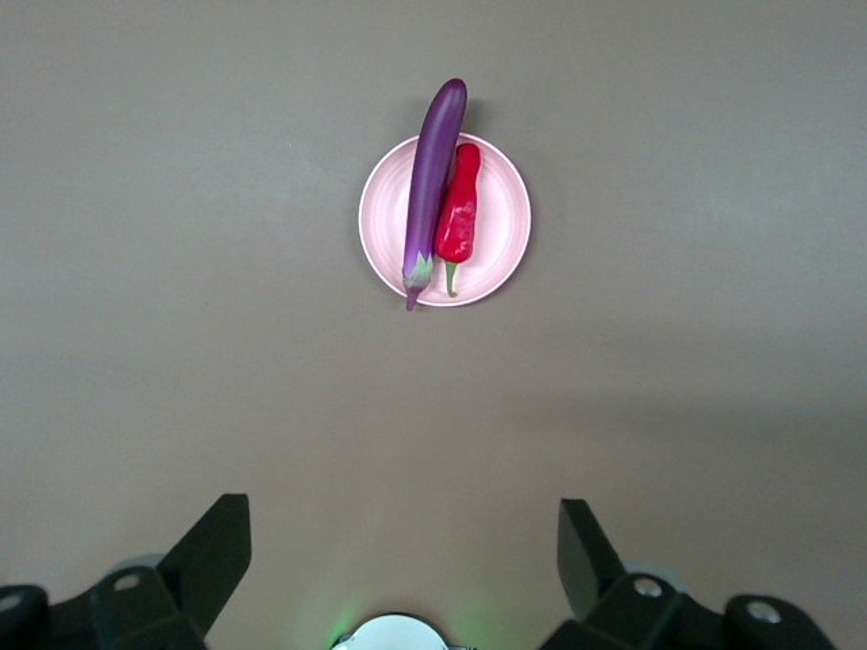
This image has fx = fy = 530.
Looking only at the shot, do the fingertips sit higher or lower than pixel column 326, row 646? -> Higher.
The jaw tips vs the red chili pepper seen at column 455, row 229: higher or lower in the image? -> Lower.
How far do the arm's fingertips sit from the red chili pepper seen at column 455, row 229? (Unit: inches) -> About 17.6 in.
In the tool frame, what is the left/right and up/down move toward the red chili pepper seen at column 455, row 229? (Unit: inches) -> 1.2 in to the right / 5.4 in up.
